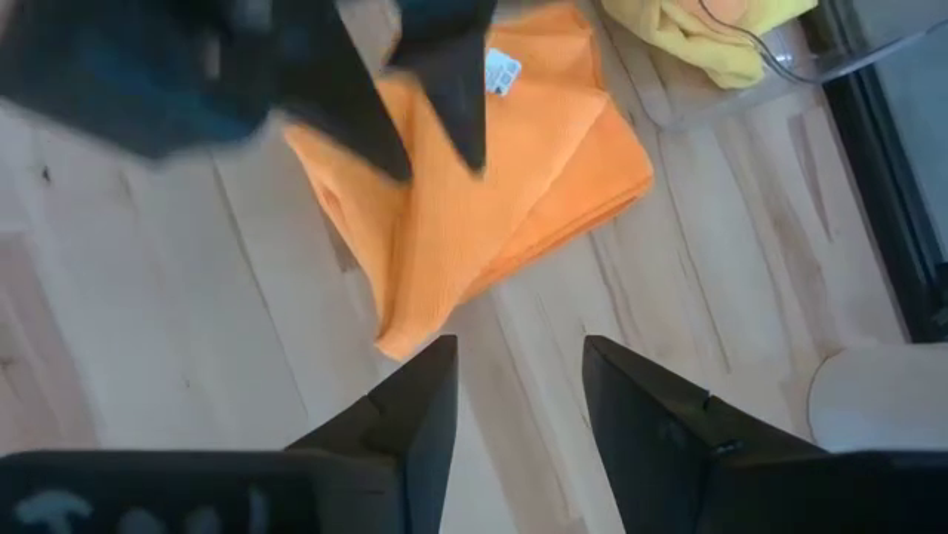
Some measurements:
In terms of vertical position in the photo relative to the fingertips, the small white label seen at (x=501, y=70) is further up.
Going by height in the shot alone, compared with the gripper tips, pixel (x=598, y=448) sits lower.
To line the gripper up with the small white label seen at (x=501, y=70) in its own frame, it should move 0.3 centimetres right and 6.6 centimetres up.
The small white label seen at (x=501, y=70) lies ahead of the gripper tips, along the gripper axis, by 20.1 centimetres.
